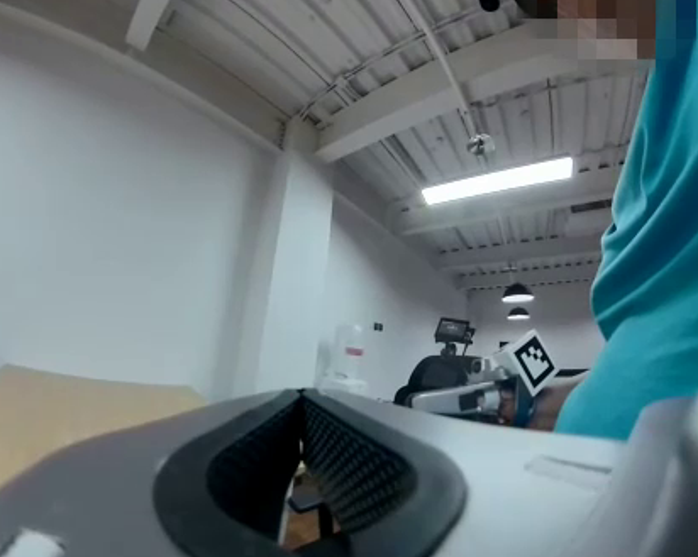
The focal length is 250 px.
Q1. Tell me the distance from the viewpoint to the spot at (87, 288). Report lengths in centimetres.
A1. about 82.6 centimetres

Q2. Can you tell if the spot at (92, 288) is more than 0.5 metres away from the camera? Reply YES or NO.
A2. YES

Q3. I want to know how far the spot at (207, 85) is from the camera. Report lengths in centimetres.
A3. about 127.1 centimetres

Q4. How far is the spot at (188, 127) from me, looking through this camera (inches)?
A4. about 50.5 inches

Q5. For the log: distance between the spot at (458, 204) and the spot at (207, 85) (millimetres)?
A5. about 2956 millimetres

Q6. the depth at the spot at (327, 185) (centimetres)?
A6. about 206.2 centimetres

